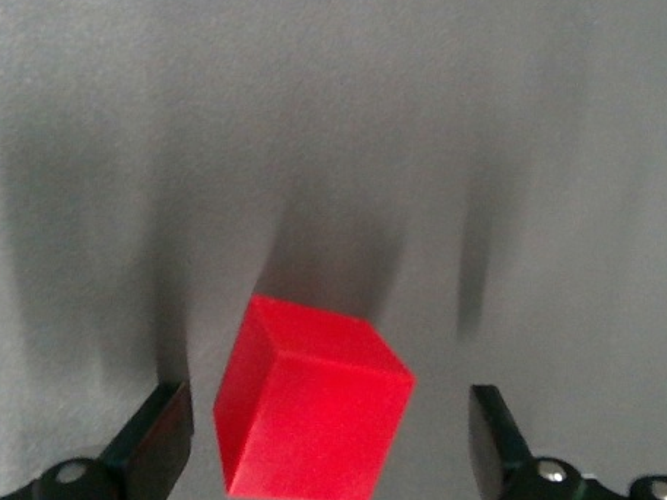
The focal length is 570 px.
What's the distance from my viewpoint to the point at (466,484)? Around 18.8 centimeters
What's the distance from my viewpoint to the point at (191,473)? Around 15.9 centimeters
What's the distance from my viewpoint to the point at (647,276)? Around 18.8 centimeters
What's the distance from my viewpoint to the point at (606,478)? Around 20.7 centimeters
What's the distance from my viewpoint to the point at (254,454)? Around 11.9 centimeters
